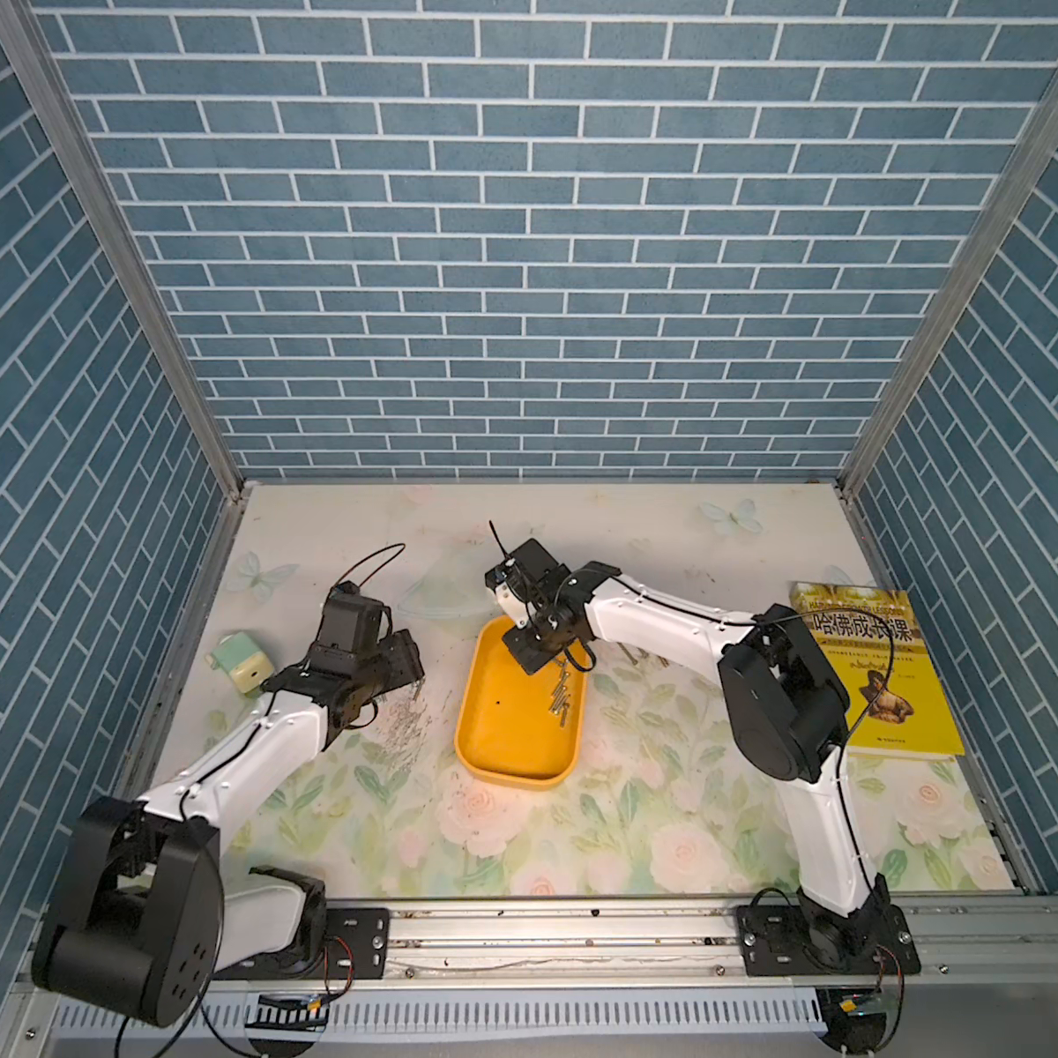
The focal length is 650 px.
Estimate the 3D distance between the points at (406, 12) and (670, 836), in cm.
102.2
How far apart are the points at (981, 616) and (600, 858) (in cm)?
64.3
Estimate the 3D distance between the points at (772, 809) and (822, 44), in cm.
92.9
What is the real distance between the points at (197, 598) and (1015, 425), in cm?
126.9
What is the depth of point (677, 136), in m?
0.81
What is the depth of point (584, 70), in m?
0.76
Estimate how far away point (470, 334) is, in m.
1.03
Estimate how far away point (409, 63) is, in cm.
75.4
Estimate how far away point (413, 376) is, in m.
1.09
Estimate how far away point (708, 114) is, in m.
0.80
